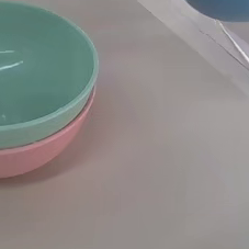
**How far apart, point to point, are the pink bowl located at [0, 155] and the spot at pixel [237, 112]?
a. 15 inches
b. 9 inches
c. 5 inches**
b

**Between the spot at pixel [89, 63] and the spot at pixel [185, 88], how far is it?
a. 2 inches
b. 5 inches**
b

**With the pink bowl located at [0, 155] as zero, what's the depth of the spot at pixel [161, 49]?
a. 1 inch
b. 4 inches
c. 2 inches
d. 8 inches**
d

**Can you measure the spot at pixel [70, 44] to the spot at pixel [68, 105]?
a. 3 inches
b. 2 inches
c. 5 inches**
a

